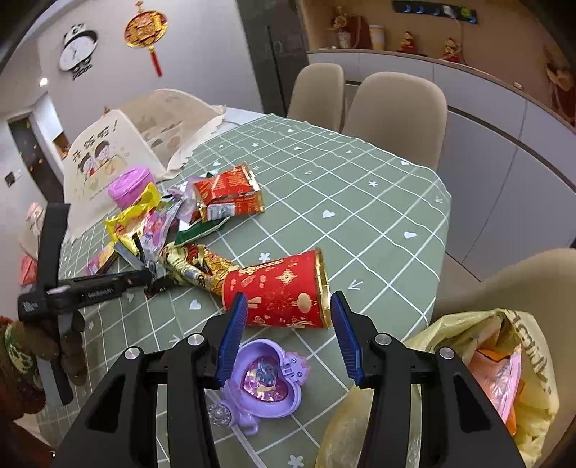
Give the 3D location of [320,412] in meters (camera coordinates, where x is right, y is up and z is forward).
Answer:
(0.026, -0.140, 0.143)

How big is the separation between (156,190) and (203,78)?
1.861m

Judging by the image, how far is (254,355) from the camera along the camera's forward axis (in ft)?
0.538

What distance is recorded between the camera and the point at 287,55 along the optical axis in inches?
47.19

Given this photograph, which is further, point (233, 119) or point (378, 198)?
point (233, 119)

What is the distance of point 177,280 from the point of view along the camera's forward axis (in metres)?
0.243

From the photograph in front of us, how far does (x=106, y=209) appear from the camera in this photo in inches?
16.81

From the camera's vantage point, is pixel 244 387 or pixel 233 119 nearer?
pixel 244 387

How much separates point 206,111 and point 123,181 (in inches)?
19.65

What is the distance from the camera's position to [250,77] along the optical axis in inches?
65.90

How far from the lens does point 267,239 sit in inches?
10.95

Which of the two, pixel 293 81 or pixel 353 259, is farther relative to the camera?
pixel 293 81

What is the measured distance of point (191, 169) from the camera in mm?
459

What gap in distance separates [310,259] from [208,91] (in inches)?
82.96

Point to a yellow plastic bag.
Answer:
(504, 360)

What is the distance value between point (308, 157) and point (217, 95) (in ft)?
6.116

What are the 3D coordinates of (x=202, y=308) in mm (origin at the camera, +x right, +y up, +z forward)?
(-95, -73, 227)

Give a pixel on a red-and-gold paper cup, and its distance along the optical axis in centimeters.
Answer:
(281, 292), 16.3 centimeters

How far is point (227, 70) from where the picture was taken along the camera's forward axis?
1.523 metres

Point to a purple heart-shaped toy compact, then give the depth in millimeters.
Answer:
(266,377), 161 millimeters
